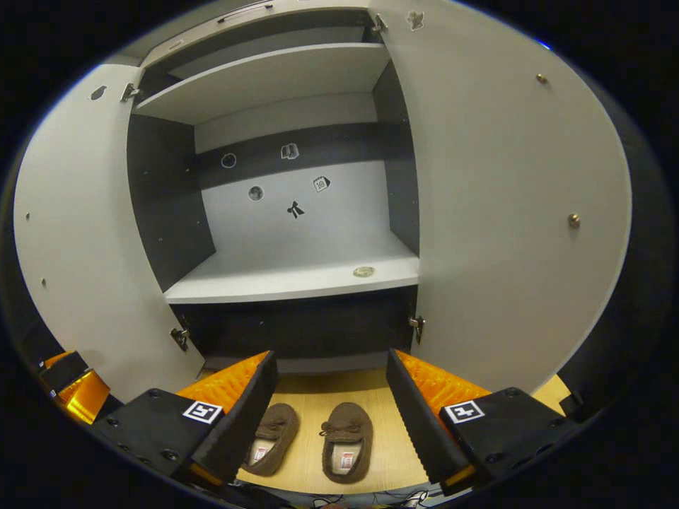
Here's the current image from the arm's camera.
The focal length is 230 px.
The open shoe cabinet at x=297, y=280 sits 0.358 meters from the camera.
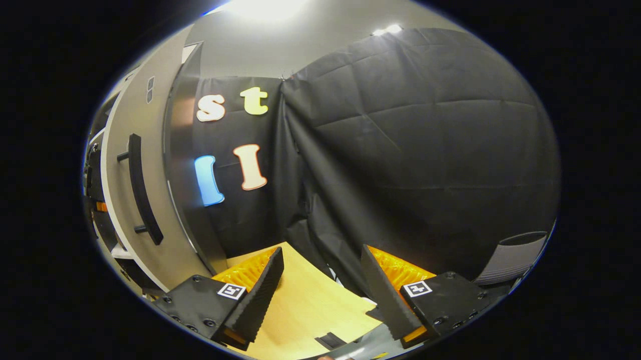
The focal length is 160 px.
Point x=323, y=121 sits 0.773 meters from the camera.
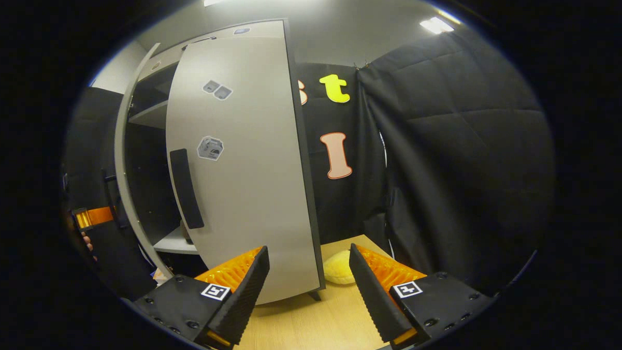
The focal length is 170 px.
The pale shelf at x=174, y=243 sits 0.314 meters from the camera.
